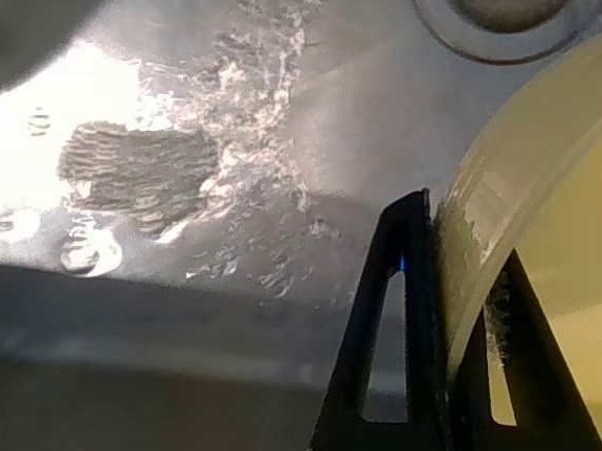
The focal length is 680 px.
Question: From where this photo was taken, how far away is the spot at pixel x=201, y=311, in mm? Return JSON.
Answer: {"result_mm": 380}

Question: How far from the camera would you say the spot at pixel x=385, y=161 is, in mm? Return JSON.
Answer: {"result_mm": 362}

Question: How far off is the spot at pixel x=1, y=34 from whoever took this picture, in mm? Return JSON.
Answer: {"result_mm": 298}

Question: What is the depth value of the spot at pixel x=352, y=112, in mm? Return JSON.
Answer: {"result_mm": 346}

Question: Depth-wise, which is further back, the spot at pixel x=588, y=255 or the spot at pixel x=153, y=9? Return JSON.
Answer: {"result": "spot at pixel x=153, y=9"}

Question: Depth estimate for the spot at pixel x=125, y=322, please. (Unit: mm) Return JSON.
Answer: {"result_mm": 372}

